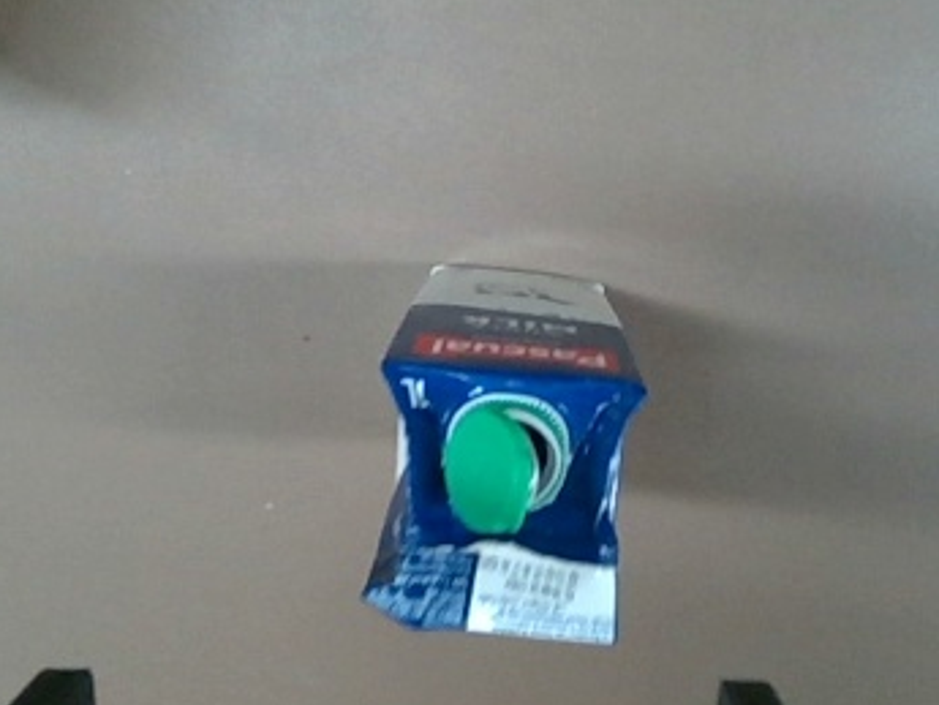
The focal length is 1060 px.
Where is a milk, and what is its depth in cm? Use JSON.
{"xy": [507, 474], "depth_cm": 26.8}
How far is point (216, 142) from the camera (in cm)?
45.9
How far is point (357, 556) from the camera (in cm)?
49.5
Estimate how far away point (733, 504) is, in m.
0.483
